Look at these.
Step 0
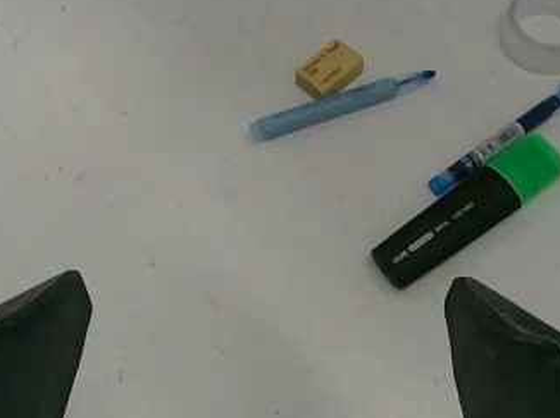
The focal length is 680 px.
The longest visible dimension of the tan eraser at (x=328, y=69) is 36 mm.
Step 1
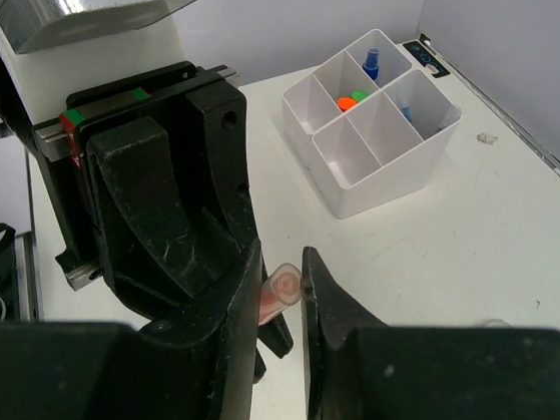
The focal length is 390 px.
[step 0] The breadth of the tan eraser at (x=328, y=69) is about 25 mm.
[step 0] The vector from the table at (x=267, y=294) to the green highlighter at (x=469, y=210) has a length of 103 mm.
